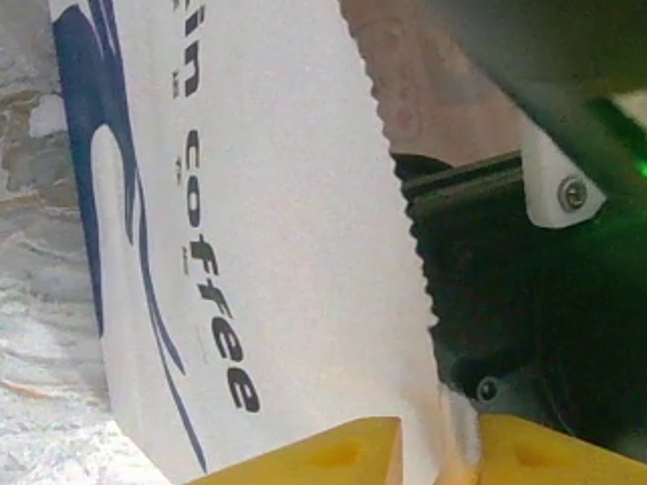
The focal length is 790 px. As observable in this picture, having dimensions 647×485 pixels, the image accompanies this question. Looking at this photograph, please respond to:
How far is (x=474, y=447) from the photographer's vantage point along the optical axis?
0.282 ft

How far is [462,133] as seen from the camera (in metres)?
0.36

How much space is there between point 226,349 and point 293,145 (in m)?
0.06

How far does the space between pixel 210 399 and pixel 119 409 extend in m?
0.18

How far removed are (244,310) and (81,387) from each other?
0.776 feet

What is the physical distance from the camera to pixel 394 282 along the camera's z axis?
0.09 metres

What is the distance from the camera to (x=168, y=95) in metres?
0.16

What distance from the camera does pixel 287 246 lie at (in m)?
0.12

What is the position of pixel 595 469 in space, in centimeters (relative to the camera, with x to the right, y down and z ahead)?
(2.6, 2.1, 7.4)

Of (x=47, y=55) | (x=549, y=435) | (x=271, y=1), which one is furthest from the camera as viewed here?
(x=47, y=55)

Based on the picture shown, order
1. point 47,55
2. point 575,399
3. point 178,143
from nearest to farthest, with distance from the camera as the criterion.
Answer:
1. point 575,399
2. point 178,143
3. point 47,55

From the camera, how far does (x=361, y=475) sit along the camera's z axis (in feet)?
0.25

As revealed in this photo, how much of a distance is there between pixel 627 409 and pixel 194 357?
0.309ft

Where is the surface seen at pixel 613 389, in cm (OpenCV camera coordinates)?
(4.7, 2.4, 12.6)

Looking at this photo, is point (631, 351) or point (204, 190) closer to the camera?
point (631, 351)

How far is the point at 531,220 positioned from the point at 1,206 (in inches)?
10.33

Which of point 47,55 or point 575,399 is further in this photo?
point 47,55

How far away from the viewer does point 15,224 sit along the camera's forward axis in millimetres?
342

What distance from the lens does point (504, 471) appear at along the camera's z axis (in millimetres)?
75

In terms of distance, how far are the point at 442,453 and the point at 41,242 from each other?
287 millimetres

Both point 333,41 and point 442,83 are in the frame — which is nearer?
point 333,41

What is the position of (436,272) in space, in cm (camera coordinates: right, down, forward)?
(1.9, 0.5, 13.4)

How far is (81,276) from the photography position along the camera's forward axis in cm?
35.4
